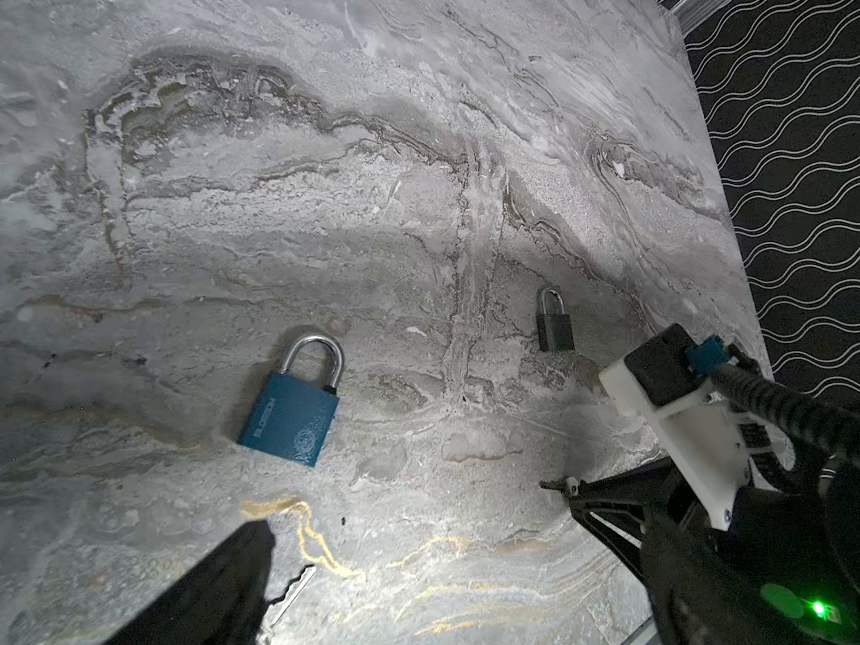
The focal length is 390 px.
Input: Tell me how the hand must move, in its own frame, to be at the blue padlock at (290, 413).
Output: left by 80 mm / down by 32 mm / forward by 89 mm
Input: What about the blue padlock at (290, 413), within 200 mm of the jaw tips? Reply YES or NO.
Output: YES
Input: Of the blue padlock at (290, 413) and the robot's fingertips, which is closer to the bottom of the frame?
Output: the robot's fingertips
